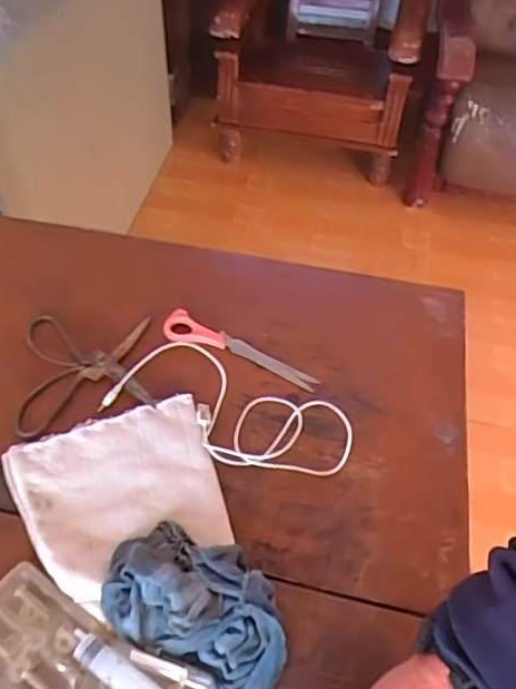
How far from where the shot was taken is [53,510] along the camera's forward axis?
58.4 cm

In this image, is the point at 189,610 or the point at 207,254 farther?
the point at 207,254

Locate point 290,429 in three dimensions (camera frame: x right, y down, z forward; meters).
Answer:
(0.035, 0.089, 0.665)

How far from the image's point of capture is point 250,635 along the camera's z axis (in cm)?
49.9

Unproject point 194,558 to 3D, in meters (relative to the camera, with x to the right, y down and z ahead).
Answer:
(-0.054, 0.180, 0.527)

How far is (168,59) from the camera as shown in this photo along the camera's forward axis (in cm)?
210.2

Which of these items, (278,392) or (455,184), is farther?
(455,184)

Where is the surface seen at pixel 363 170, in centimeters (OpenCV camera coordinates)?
(36.8, -60.8, 222.8)

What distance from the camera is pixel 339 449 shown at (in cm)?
65.7

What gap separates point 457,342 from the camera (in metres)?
0.761

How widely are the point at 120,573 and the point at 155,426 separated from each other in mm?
171

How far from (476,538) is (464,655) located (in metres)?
1.271

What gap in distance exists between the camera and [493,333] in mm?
1905

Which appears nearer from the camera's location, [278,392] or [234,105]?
[278,392]

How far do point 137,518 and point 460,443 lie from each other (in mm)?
343

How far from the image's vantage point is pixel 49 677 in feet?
1.602

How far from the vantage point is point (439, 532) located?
1.957ft

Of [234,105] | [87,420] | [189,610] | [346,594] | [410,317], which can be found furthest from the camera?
[234,105]

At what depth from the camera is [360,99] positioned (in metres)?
2.076

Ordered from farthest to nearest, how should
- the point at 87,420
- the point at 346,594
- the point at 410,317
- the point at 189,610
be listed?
1. the point at 410,317
2. the point at 87,420
3. the point at 346,594
4. the point at 189,610

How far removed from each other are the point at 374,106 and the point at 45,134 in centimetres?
104.8

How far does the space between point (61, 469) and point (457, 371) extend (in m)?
0.452

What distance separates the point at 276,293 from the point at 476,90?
1440 mm
